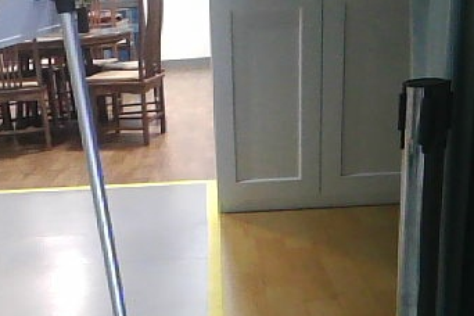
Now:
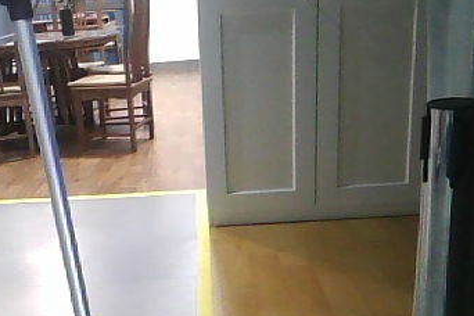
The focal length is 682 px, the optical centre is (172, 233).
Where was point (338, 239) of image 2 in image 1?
[341, 224]
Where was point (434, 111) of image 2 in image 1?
[409, 89]
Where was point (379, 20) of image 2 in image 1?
[380, 18]
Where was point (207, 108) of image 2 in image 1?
[217, 101]
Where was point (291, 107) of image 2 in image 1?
[297, 100]
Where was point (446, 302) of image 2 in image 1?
[420, 252]
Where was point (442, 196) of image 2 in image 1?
[416, 160]
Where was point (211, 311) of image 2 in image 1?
[220, 287]
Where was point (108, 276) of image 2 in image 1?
[124, 257]
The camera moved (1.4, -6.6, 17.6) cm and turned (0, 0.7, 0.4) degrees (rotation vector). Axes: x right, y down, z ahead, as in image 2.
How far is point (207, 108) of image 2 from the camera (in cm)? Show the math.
In image 1: (217, 101)
Lens distortion: small
Without the rotation = (217, 101) rotated by (0, -0.7, -0.4) degrees = (208, 101)
Shift in y = 101 - 108 = -7 px, too small to triangulate
Estimated depth ~ 288.6 cm
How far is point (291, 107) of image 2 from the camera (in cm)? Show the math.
In image 1: (297, 100)
Lens distortion: small
Without the rotation = (297, 100) rotated by (0, -0.7, -0.4) degrees = (287, 99)
Shift in y = 99 - 107 = -8 px, too small to triangulate
Estimated depth ~ 288.5 cm
